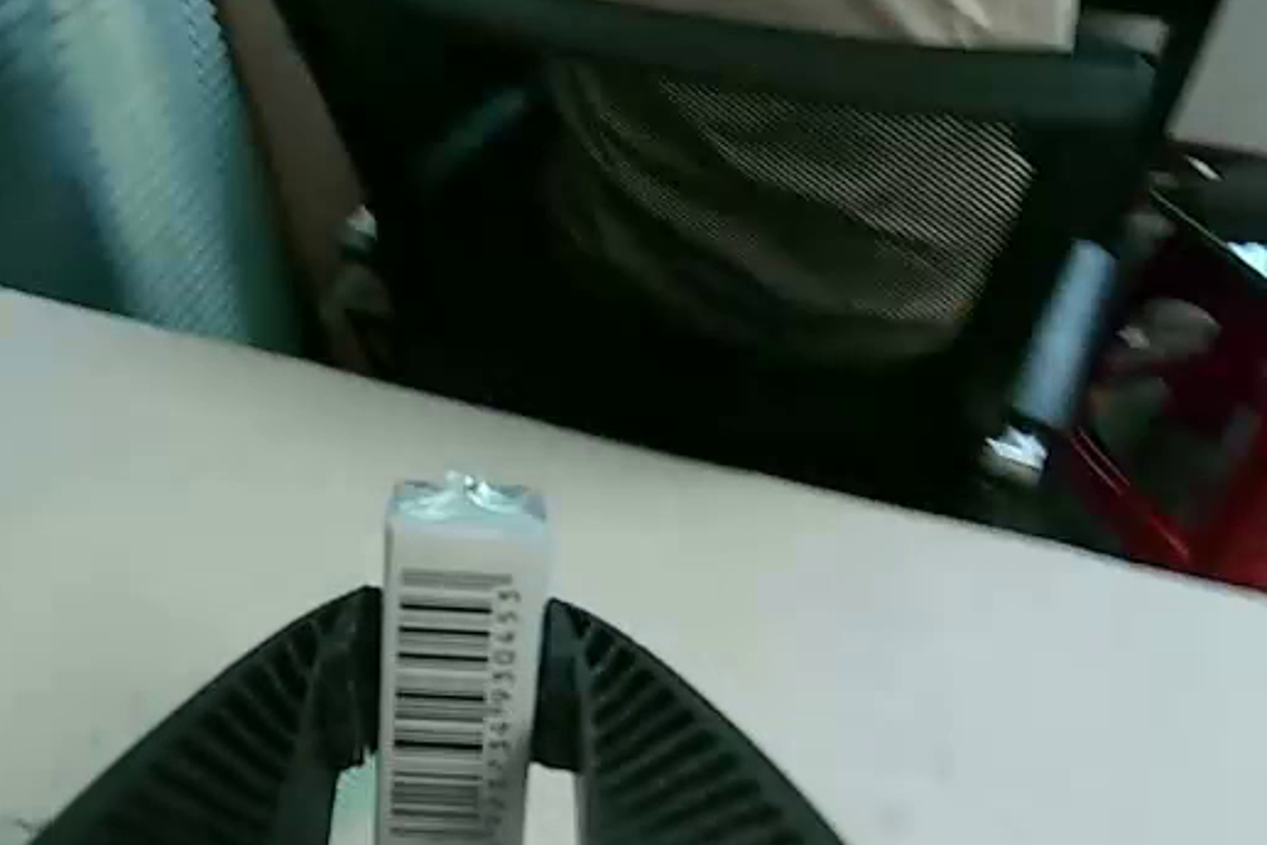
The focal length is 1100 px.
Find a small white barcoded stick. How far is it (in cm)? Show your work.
Pixel: (447, 726)
Edge pixels: (380, 756), (527, 762)
Span in the image = √((527 − 380)² + (762 − 756)²) = 147 px
Real span ≈ 1.7 cm
Distance from the camera = focal length × real span ÷ span in the image = 1100 × 1.7 ÷ 147 = 12.7 cm
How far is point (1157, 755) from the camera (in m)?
0.434
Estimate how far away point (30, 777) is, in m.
0.420
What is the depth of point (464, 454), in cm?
53.9
